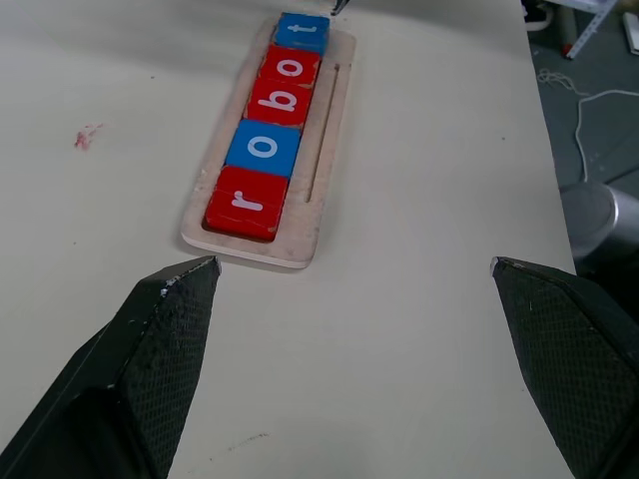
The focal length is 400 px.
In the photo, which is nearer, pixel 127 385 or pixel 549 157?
pixel 127 385

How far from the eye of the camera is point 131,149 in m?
0.19

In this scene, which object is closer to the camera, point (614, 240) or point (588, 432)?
point (588, 432)

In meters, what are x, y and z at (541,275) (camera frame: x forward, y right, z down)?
(0.082, 0.046, 0.007)

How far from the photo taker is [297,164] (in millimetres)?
194

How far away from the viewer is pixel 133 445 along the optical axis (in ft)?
0.20

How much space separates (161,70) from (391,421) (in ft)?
0.69

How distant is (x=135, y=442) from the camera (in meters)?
0.06

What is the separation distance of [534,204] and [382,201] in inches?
3.44

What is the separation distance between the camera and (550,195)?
0.723 feet

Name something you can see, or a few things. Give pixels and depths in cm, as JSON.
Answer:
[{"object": "wooden tray", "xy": [321, 161], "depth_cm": 19.9}]

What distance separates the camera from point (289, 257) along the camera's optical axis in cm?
17.1

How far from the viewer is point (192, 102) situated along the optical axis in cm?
20.8

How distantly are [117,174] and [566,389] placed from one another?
7.32 inches

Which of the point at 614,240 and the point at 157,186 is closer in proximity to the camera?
the point at 157,186

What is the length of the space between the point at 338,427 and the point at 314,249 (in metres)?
0.07

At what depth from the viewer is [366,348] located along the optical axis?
6.41 inches

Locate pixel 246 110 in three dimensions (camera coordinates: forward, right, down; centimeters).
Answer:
(20.4, -3.8, -6.8)
